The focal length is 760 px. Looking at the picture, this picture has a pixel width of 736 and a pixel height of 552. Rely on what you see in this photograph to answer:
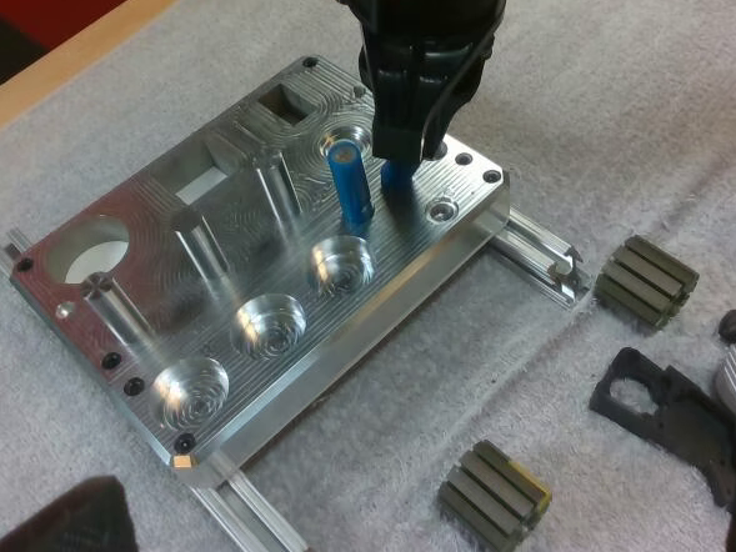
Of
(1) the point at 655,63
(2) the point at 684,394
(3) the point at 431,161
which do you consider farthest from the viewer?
(1) the point at 655,63

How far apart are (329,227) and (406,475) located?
0.14m

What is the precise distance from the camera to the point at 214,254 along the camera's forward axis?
15.92 inches

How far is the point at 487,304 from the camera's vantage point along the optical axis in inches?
17.29

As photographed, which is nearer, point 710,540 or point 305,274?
point 710,540

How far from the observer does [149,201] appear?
1.480 ft

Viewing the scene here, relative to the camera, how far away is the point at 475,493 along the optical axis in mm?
350

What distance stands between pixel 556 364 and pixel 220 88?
12.97 inches

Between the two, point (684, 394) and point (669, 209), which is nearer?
point (684, 394)

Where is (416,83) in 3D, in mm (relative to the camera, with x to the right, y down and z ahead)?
(20, -78, 311)

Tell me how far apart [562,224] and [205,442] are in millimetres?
247

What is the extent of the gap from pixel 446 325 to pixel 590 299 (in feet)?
0.27

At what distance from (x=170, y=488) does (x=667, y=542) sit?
25.1cm

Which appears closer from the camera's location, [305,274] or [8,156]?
[305,274]

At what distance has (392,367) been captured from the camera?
42.5 centimetres

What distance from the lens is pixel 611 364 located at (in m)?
0.40

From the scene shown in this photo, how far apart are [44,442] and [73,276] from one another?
94 mm

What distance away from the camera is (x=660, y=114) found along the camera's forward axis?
0.50m

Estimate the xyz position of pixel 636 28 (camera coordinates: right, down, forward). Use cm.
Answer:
(19.5, -18.0, 55.3)

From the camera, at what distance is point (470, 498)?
0.35 metres

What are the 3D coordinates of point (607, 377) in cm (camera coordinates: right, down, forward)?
(12.5, 5.3, 39.2)

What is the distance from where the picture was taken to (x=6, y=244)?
19.62 inches

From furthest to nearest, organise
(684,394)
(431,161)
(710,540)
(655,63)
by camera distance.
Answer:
(655,63), (431,161), (684,394), (710,540)
